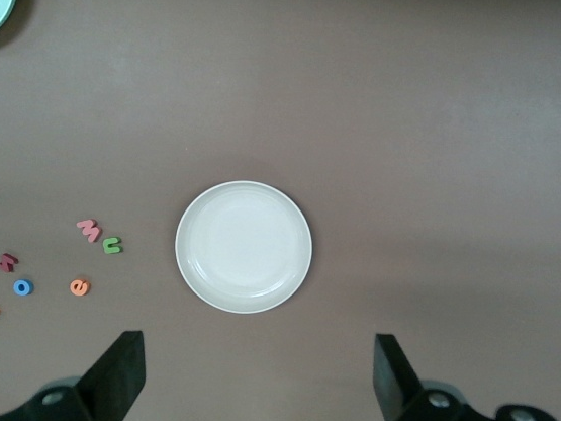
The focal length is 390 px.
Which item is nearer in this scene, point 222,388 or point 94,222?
point 94,222

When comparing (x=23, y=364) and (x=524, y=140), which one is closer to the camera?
(x=524, y=140)

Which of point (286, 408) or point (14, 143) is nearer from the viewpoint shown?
point (14, 143)

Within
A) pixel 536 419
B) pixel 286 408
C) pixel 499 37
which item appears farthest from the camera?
pixel 286 408

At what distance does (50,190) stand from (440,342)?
0.65 m

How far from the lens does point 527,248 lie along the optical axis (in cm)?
58.0

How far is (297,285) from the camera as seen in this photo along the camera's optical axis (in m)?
0.59

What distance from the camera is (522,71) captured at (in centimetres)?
53.8

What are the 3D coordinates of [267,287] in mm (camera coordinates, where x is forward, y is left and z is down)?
(601, 20, 118)

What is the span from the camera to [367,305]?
1.984 feet

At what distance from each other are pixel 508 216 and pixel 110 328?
2.097ft

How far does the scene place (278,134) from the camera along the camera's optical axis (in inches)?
22.32

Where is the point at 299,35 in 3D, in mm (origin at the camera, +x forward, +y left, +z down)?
(542, -27, -246)

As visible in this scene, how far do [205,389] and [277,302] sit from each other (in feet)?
0.65

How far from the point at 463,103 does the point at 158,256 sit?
506 mm

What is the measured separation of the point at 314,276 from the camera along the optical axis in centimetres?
60.1

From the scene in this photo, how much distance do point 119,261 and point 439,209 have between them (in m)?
0.49

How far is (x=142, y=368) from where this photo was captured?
0.506 ft

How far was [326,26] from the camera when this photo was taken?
53.9 cm

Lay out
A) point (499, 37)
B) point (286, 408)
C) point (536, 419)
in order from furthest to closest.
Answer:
point (286, 408)
point (499, 37)
point (536, 419)

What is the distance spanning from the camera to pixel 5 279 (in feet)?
2.04

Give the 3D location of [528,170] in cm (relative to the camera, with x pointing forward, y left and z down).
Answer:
(56.1, -36.3, -5.9)

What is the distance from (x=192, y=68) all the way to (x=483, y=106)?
0.42m
